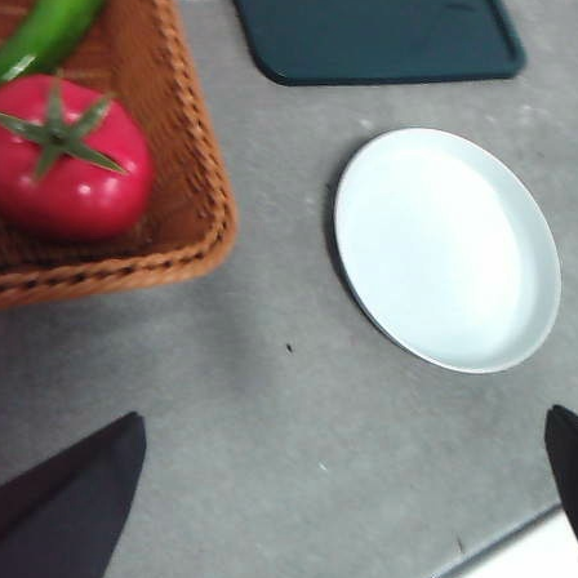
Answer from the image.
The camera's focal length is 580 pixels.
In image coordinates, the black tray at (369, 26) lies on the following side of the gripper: right.
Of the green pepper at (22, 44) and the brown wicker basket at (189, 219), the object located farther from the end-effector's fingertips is the green pepper.
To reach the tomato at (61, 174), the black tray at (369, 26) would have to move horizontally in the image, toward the left.
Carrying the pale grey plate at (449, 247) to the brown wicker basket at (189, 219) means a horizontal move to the left in the frame.
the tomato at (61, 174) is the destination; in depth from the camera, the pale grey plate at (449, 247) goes closer
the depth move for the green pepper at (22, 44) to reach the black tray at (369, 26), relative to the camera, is farther
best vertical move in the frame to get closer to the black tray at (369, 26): up
